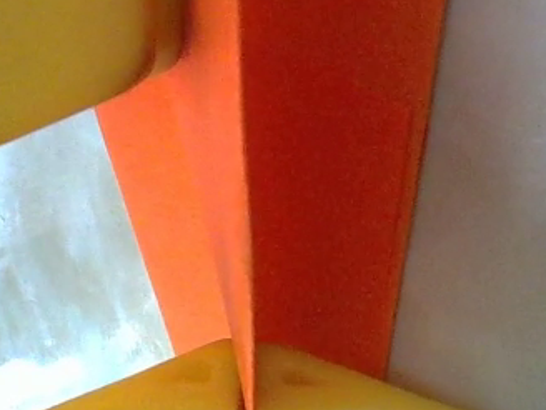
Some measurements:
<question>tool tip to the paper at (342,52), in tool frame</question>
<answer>0.9 cm right; 4.8 cm up; 0.0 cm forward</answer>
